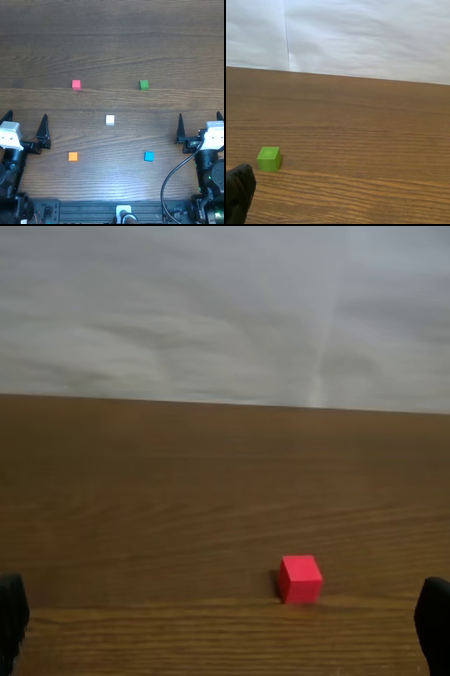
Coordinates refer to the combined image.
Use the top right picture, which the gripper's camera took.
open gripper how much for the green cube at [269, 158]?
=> 0.035 meters
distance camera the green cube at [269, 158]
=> 0.300 meters
